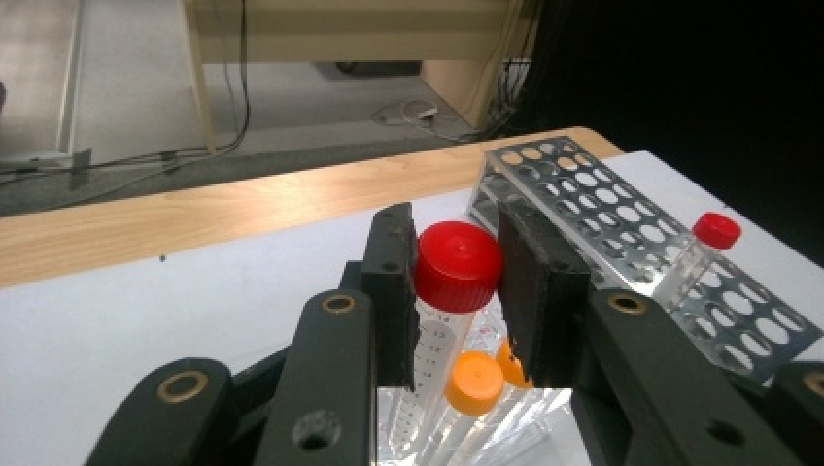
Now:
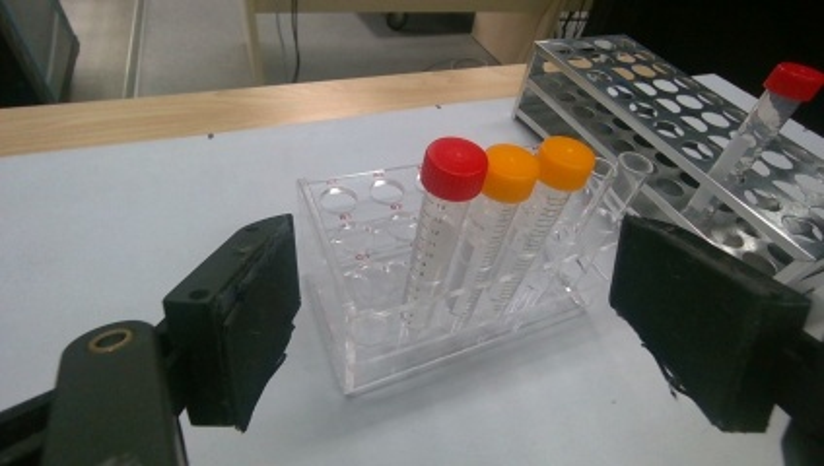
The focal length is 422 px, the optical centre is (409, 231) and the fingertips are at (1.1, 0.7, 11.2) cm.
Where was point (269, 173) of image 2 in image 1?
[226, 301]
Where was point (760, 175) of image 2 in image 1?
[695, 299]
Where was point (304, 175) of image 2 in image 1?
[264, 301]
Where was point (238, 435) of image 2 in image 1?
out of view
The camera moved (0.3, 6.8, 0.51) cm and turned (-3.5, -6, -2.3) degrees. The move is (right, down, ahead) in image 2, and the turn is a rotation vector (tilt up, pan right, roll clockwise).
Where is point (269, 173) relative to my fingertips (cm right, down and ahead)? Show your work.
In image 1: (226, 301)
Lens distortion: small
Corrected for the turn = (226, 301) rotated by (3.5, 6, 2.3) degrees = (276, 266)
Shift in y = 266 − 173 = 93 px
Pixels from centre = 266 − 231 = 35 px
Depth = (focal length × move down − pixels from centre × move ahead) / shift = (422 × 6.8 − 35 × 0.51) / 93 = (2869.6 − 17.85) / 93 = 2851.75 / 93 = 30.7 cm
Right of the camera = (x − centre x) × depth / focal length = (269 − 409) × 30.7 / 422 = -10.2 cm
Down from the camera = (y − centre y) × depth / focal length = (173 − 231) × 30.7 / 422 = -4.2 cm
From the fingertips = (right, down, depth) − fingertips = (-10.2, -4.2, 30.7) − (1.1, 0.7, 11.2) = (-11.3, -4.9, 19.5) cm
Would closing now pinch that exact spot? no
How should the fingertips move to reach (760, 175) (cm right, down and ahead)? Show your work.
In image 1: (695, 299)
Lens distortion: small
Corrected for the turn = (695, 299) rotated by (3.5, 6, 2.3) degrees = (759, 290)
Shift in y = 290 − 175 = 115 px
Pixels from centre = 290 − 231 = 59 px
Depth = (focal length × move down − pixels from centre × move ahead) / shift = (422 × 6.8 − 59 × 0.51) / 115 = (2869.6 − 30.09) / 115 = 2839.51 / 115 = 24.7 cm
Right of the camera ≈ 20.8 cm
Down from the camera ≈ -3.3 cm
From the fingertips = (right, down, depth) − fingertips = (20.8, -3.3, 24.7) − (1.1, 0.7, 11.2) = (19.7, -4.0, 13.5) cm
Would closing now pinch that exact spot? no
